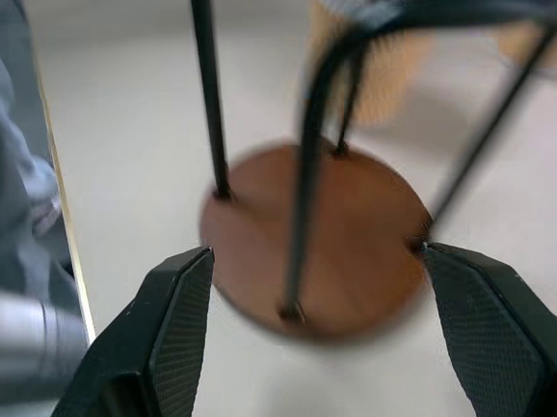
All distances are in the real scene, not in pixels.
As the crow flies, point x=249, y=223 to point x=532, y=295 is 12cm.
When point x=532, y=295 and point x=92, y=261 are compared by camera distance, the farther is point x=92, y=261.
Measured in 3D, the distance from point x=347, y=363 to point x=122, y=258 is 11cm.
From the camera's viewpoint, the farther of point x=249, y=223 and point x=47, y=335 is point x=47, y=335.
